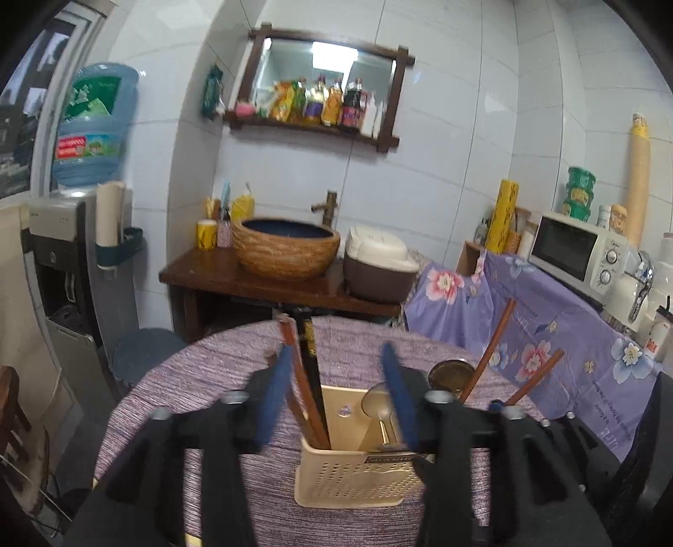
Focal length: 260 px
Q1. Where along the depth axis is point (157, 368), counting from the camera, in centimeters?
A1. ~34.2 centimeters.

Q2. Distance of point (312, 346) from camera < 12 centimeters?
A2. No.

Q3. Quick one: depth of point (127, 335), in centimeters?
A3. ~70.1 centimeters.

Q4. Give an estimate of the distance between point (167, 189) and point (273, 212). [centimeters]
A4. ~51.9 centimeters.

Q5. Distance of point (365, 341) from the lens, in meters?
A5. ~0.569 meters.

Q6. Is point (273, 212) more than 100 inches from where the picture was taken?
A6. No.

